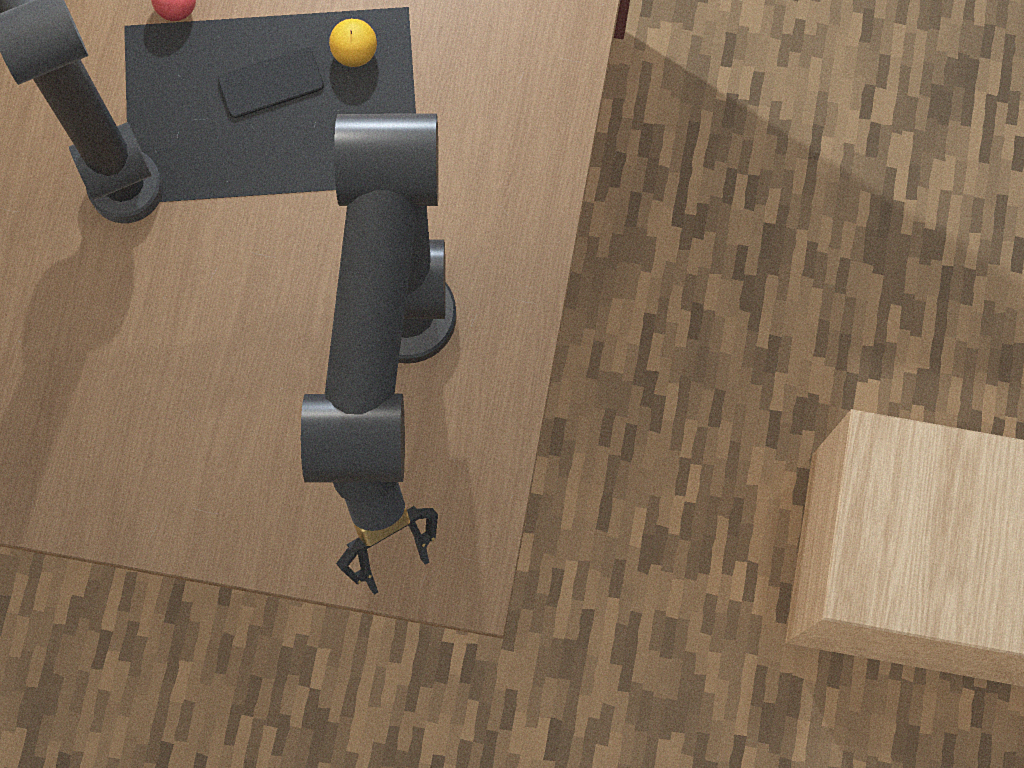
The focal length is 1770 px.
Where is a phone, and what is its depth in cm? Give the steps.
Location: (270, 82)
Edge pixels: (224, 97), (317, 67)
Apparent span = √((317 − 224)² + (97 − 67)²) = 98 px
True span ≈ 14.7 cm
Distance = focal length × true span ÷ apparent span = 1770 × 14.7 ÷ 98 = 265.5 cm
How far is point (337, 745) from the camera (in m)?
3.272
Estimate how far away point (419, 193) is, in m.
2.061
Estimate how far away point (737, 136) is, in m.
3.575
